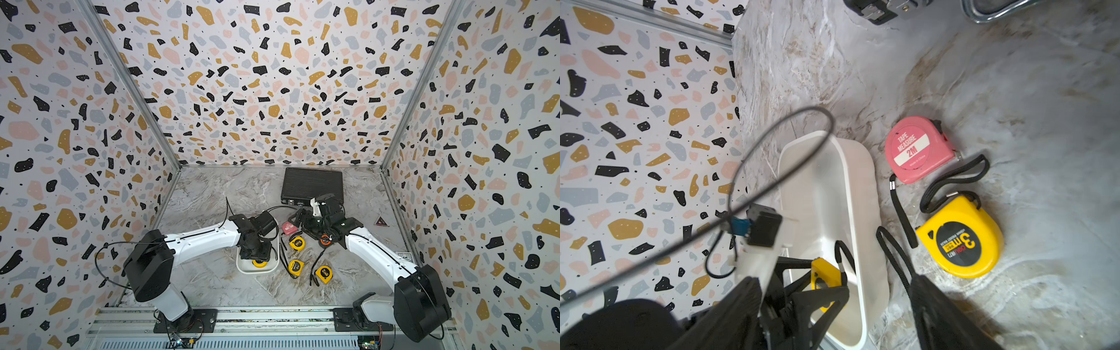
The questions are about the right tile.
<question>what sideways move puts the gripper in line with the pink tape measure at <914, 149> in cm? Roughly is fine. Count left as positive.</question>
<answer>-8</answer>
<question>Would the pink tape measure at <914, 149> remain out ahead of the end effector after it moves 25 cm forward? (Y/N)</question>
<answer>N</answer>
<question>Relative to the claw's center line in the wrist camera, how far up or down is the pink tape measure at <914, 149> in cm? Roughly is fine. Count up as positive.</question>
<answer>2</answer>
